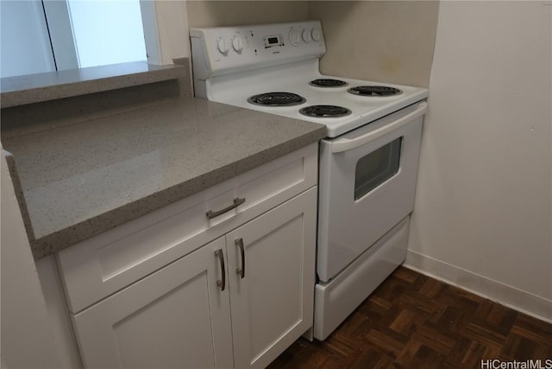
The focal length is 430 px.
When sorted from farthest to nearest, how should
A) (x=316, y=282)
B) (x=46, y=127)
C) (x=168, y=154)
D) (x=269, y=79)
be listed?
1. (x=269, y=79)
2. (x=316, y=282)
3. (x=46, y=127)
4. (x=168, y=154)

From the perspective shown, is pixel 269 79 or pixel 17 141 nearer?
pixel 17 141

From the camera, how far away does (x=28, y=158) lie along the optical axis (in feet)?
3.57

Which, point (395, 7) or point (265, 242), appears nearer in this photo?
point (265, 242)

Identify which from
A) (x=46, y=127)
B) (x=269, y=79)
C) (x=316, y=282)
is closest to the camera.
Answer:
(x=46, y=127)

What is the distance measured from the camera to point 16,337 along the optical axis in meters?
0.61

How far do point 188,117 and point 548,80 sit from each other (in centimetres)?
125

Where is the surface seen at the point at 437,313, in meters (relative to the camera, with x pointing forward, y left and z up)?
(1.83, -0.68, -0.54)

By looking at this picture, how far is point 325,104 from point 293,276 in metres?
0.63

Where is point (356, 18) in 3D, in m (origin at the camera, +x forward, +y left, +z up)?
(1.89, -0.35, 0.72)

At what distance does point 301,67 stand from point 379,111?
63 cm

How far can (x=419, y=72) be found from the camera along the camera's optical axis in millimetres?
1797

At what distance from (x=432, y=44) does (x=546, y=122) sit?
0.51 m

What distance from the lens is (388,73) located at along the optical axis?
188 centimetres

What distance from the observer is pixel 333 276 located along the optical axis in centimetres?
158

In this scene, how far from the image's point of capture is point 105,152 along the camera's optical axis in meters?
1.12

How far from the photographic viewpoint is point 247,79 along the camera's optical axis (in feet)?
5.89

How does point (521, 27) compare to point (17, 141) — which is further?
point (521, 27)

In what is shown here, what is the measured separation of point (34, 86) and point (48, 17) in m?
1.88

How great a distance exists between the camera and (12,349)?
2.00 ft

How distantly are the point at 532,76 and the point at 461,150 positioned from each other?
38 centimetres

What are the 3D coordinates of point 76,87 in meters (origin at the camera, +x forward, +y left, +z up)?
(1.32, 0.61, 0.29)

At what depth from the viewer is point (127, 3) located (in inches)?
92.4
